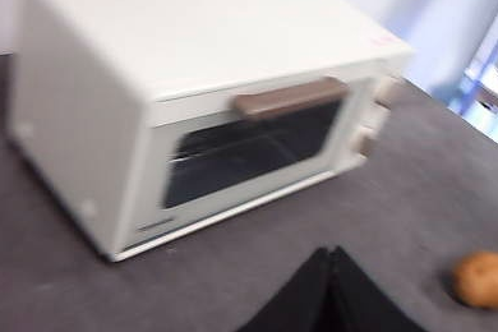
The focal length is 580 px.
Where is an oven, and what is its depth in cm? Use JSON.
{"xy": [206, 92], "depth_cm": 45.8}
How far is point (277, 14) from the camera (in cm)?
61.4
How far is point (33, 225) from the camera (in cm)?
54.8
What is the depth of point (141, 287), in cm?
53.2
